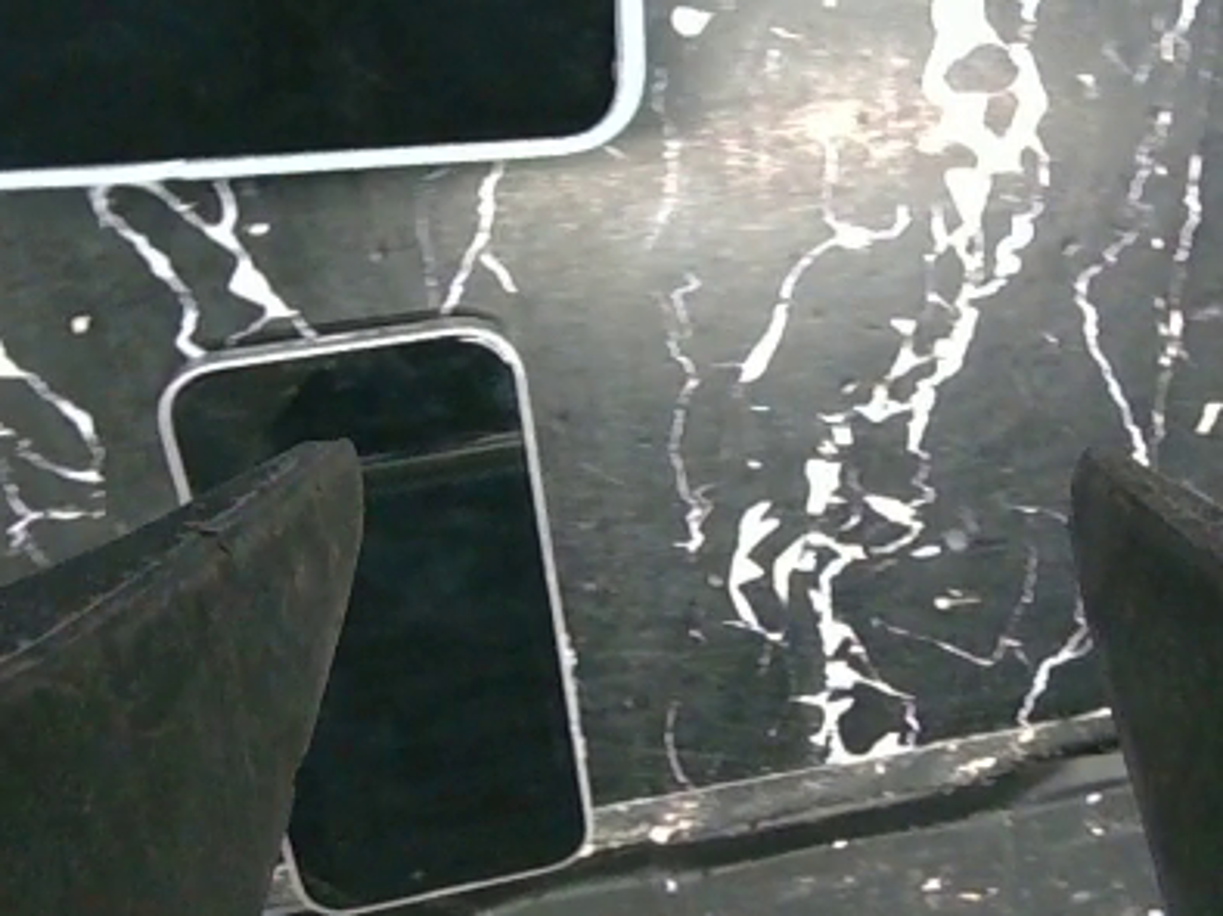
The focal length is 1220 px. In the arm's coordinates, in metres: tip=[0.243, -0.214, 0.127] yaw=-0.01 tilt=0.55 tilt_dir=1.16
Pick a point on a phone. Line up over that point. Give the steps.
Phone: at (445, 765)
Spot straight below the gripper: (592, 232)
Offset right in the picture ≈ -0.039 m
Offset up in the picture ≈ -0.125 m
Picture right, in the arm's axes = (cos(yaw), sin(yaw)) = (cos(-0.01), sin(-0.01)) = (1.000, -0.010)
Picture up, in the arm's axes = (-sin(yaw), cos(yaw)) = (0.010, 1.000)
Move = offset right · picture right + offset up · picture up = -0.039 · (1.000, -0.010) + (-0.125) · (0.010, 1.000) = (-0.040, -0.125) m
New position = tip + move = (0.243, -0.214) + (-0.040, -0.125) = (0.203, -0.339) m
Length of the move = √((-0.040)² + (-0.125)²) = 0.131 m
Lined up to begin with (within 0.02 m)? 0.131 ≥ 0.02, so no
